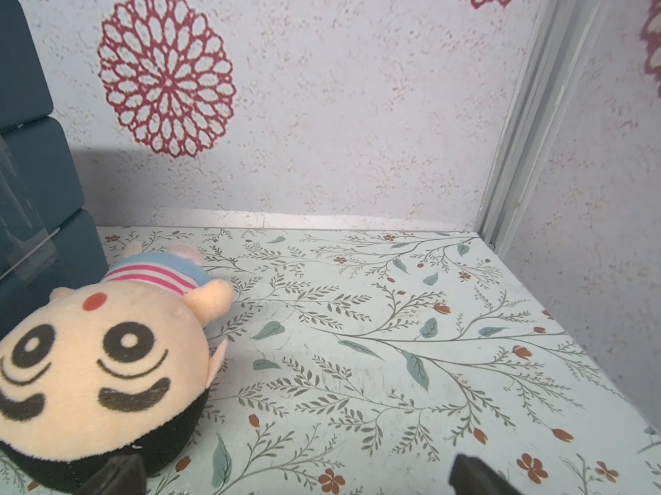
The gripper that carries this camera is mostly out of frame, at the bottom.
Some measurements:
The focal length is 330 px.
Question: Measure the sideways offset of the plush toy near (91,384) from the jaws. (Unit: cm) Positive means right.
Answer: -9.7

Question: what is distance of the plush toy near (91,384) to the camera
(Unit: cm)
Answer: 15.5

